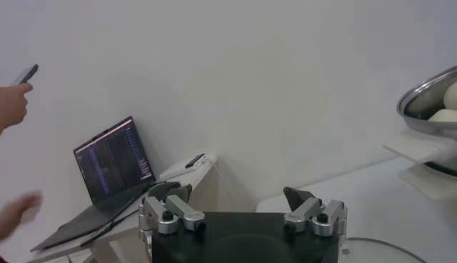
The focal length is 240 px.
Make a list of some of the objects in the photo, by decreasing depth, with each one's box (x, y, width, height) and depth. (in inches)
black laptop: [31, 116, 124, 136], 37.4 in
metal bowl: [397, 66, 60, 73], 15.8 in
white round object: [443, 82, 14, 28], 15.6 in
white round object: [428, 109, 29, 13], 13.0 in

